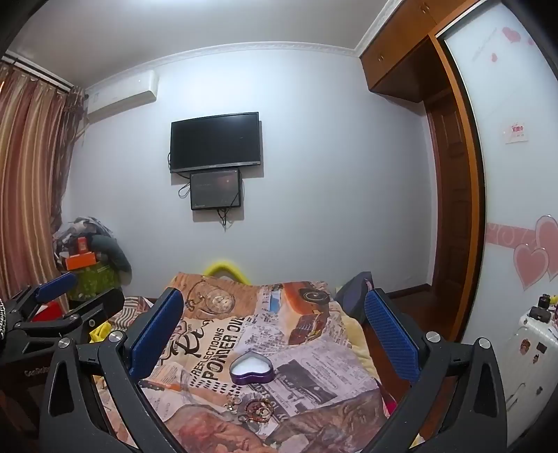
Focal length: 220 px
Kindly provide the distance between the surface at [279, 207] and the surface at [406, 170]. Report lengths in cm. Number only. 128
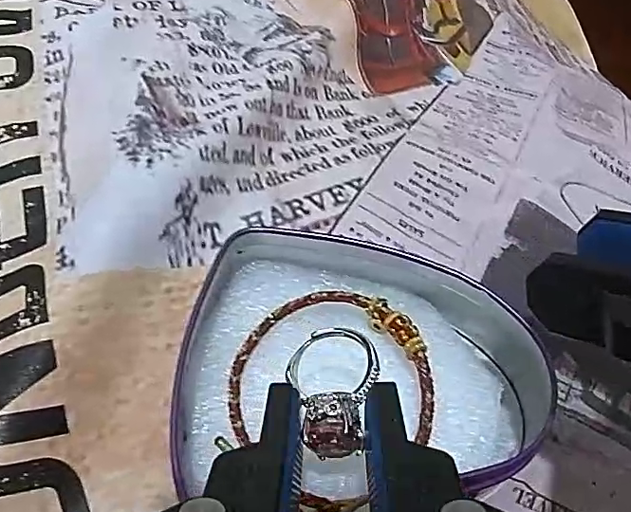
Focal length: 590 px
Kindly provide the distance between the surface at [487, 22] and the surface at [549, 295]. Report lengths in cm. Number only. 25
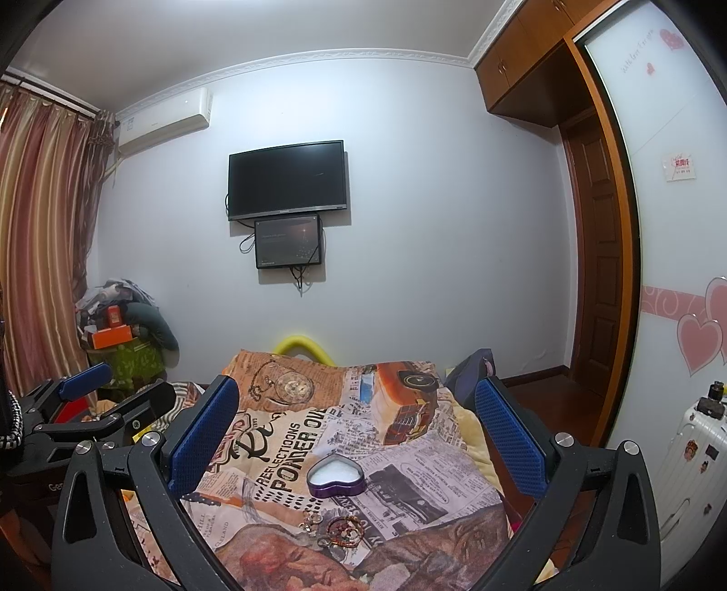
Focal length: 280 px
Kindly provide the distance between the surface at [386, 400] and the surface at [212, 94]. Report lengths in cm. Number only. 224
